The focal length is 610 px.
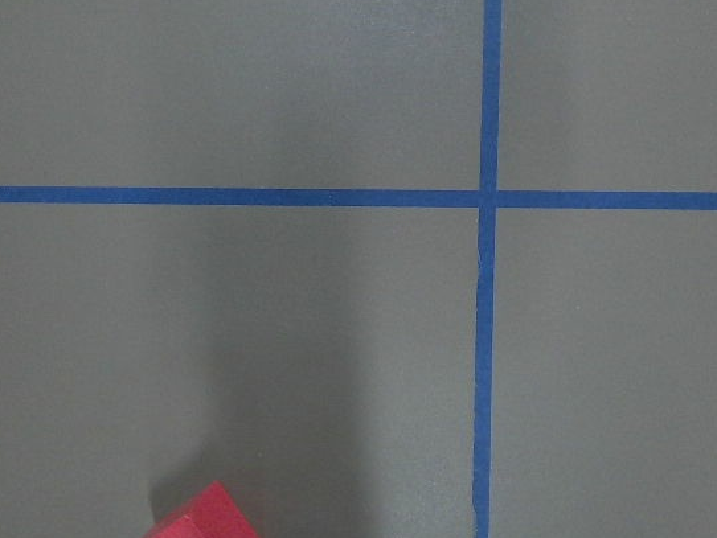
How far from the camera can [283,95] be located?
370 millimetres

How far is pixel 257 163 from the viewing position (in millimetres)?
372

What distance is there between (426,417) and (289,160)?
176mm

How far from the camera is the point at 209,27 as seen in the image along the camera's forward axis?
14.65 inches

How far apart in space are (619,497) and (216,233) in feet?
0.951

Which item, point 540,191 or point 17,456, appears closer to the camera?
point 540,191

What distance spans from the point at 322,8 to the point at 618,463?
0.324m

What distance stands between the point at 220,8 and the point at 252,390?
23.4 centimetres

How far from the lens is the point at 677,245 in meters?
0.352

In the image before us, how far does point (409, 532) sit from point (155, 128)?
29.1 centimetres

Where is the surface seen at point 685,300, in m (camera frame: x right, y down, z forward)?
(0.192, 0.019, 0.353)

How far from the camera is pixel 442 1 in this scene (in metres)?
0.360

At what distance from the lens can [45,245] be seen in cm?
38.5

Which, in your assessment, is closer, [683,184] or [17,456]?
[683,184]

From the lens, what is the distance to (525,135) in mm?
358

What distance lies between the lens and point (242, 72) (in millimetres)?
371

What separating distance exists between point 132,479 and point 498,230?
272mm

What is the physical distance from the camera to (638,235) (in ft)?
1.161

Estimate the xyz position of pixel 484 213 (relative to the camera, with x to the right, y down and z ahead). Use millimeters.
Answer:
(75, -33, 361)

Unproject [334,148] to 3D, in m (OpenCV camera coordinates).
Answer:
(-0.015, -0.073, 0.368)

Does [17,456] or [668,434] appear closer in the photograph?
[668,434]
